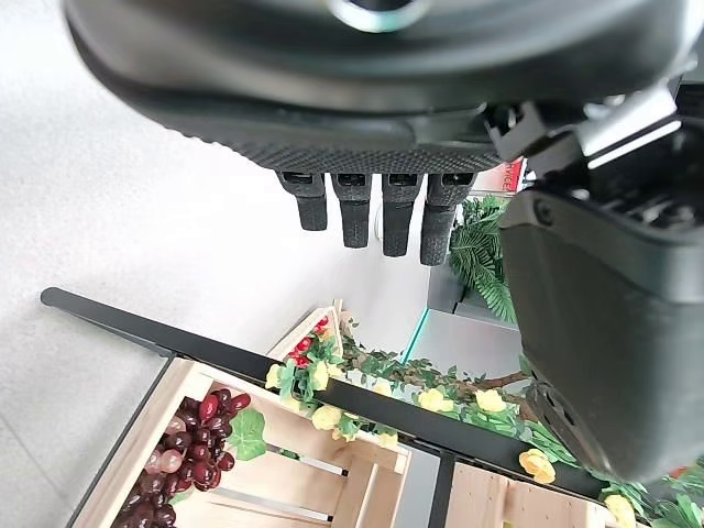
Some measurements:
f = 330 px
The range from the camera to the surface at x=216, y=80 is 2 inches.
Between the surface at x=165, y=267 and the surface at x=84, y=354, the greater distance from the camera belongs to the surface at x=165, y=267.
From the lens, the surface at x=68, y=210 is about 23 inches away.
Of the surface at x=80, y=25 and the surface at x=527, y=469, nearest the camera position is the surface at x=80, y=25.
From the viewpoint of this photo, the surface at x=570, y=168 is 2 inches away.
A straight line from the surface at x=68, y=210 to the surface at x=570, y=168 would be 30 inches long.
distance from the surface at x=216, y=80 to the surface at x=165, y=267 is roughly 33 inches
